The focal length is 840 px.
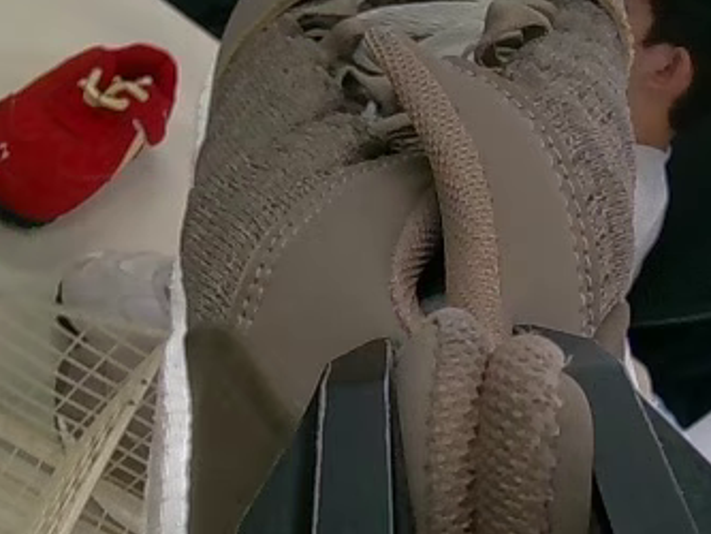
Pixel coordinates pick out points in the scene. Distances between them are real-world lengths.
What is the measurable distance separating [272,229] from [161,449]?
0.112 feet

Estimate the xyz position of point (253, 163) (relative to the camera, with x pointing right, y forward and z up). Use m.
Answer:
(-0.016, 0.131, 0.016)

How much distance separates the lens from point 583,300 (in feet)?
0.343

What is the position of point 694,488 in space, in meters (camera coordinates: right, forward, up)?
(0.026, 0.061, -0.017)

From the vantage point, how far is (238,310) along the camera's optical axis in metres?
0.110

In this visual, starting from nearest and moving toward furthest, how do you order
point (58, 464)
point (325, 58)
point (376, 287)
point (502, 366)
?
point (502, 366)
point (376, 287)
point (325, 58)
point (58, 464)

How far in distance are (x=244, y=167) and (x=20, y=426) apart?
0.336 metres

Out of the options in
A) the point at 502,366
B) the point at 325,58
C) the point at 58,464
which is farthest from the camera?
the point at 58,464

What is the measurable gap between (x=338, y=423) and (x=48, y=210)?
441mm

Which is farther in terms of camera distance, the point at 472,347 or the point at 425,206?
the point at 425,206

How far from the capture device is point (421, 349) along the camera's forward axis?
7.9 cm

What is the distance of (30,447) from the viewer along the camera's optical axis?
1.360 ft

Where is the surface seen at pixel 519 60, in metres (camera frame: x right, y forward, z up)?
(0.028, 0.144, 0.035)

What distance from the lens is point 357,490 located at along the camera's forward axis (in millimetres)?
62

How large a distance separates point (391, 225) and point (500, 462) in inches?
1.81

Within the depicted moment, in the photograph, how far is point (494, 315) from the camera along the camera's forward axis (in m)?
0.091

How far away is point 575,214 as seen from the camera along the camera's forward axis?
0.377 ft

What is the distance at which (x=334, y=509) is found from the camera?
0.198 ft

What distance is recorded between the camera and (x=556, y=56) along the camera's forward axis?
0.480ft

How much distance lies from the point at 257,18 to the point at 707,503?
13.4cm

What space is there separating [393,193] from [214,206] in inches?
1.26

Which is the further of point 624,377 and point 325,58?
point 325,58
